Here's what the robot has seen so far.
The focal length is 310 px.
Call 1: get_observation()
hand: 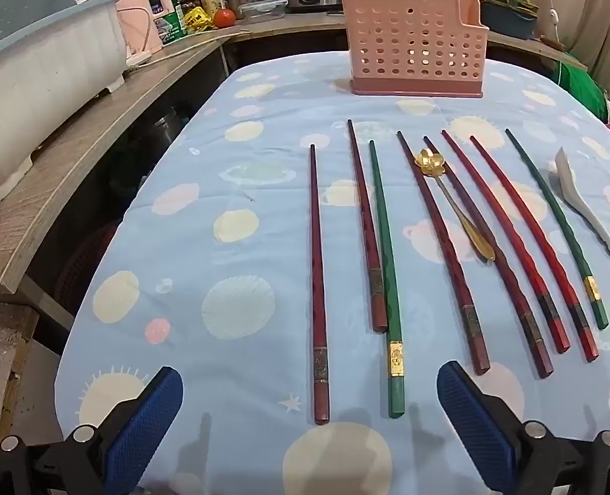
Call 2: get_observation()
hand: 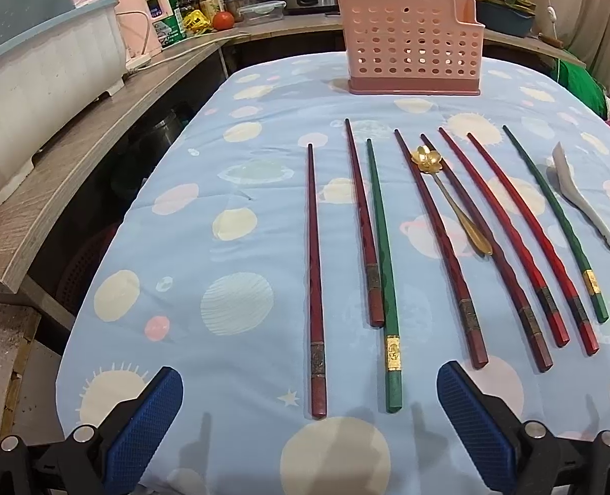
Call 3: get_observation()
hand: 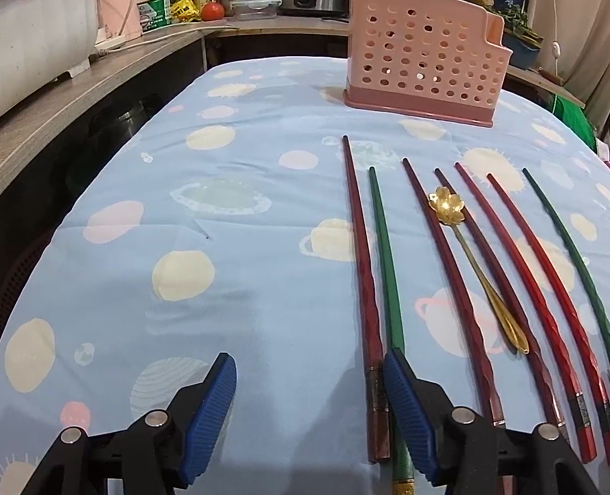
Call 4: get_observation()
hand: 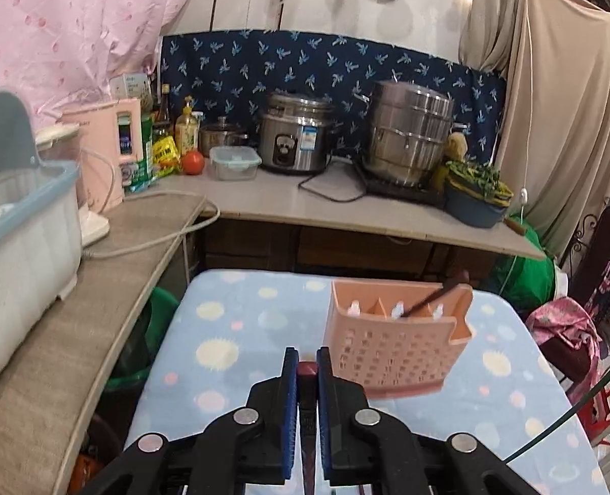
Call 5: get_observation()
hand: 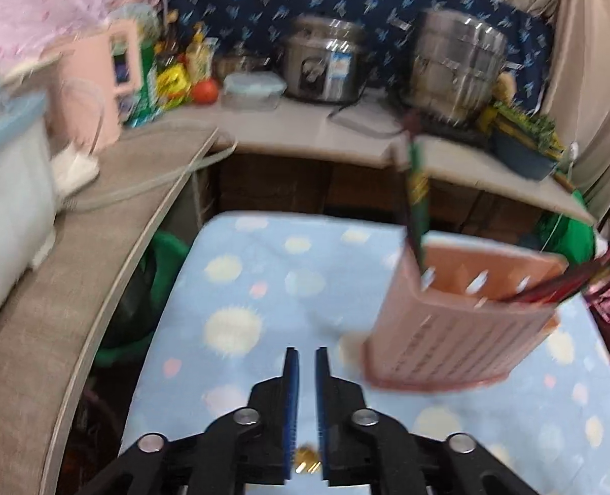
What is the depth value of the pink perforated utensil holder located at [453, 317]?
19.9 cm

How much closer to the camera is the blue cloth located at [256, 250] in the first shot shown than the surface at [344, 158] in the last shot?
39.4 cm

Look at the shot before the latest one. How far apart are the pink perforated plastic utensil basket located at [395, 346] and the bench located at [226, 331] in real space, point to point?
25.6 cm

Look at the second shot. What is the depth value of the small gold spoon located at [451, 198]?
22.2 cm

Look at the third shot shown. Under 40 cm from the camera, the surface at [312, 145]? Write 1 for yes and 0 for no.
1

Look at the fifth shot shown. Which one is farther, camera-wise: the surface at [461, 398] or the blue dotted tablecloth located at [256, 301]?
the blue dotted tablecloth located at [256, 301]

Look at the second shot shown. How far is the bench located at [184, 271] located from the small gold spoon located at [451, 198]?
20.7 cm

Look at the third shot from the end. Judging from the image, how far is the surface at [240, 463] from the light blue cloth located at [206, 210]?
15.0 cm

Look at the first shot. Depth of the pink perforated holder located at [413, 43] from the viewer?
30.7 cm

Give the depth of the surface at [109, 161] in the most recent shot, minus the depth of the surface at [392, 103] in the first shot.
11.4 cm

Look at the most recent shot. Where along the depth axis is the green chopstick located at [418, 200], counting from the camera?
19.4 cm

